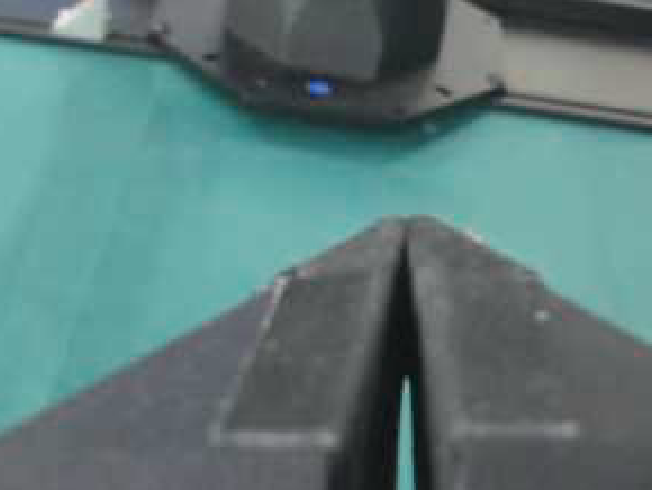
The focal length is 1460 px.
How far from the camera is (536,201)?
74.0 cm

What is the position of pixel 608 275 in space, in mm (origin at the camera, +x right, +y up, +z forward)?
(134, -14, 687)

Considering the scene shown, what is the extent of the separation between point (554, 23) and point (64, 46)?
0.319 metres

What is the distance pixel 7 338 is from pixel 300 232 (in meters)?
0.155

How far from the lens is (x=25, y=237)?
2.146 feet

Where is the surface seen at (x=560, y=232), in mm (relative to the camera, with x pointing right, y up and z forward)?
(116, 6, 716)

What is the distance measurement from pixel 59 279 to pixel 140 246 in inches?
1.76

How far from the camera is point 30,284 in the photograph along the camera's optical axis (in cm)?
62.5

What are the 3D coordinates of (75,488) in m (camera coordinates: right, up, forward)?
(-0.014, -0.014, 0.083)

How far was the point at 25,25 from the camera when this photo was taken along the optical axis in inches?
32.45

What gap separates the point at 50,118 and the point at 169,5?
139 mm

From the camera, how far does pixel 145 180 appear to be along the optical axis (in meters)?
0.706

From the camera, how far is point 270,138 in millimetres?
761

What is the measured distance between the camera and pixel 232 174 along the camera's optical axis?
72.4 centimetres

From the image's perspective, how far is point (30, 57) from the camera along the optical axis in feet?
2.631

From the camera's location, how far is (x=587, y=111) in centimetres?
82.7

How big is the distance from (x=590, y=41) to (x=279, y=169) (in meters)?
0.284
